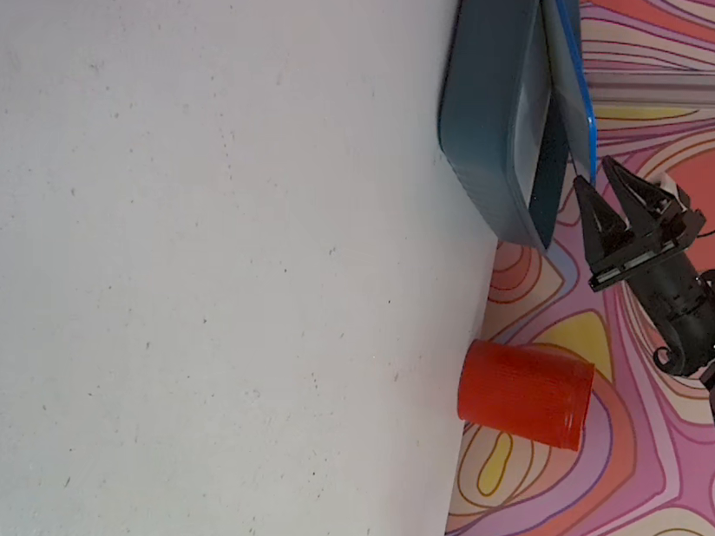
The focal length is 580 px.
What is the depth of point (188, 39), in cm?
23.9
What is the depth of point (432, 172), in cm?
52.3
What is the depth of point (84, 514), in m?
0.232
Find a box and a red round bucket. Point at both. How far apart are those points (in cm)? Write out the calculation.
Box: at (494, 48), depth ≈ 48.4 cm
Red round bucket: at (524, 393), depth ≈ 72.1 cm
Offset across the image ≈ 30.7 cm
Depth offset = 72.1 - 48.4 = 23.7 cm
Total distance = √(offset across the image² + depth offset²) = √(30.7² + 23.7²) = 38.8 cm
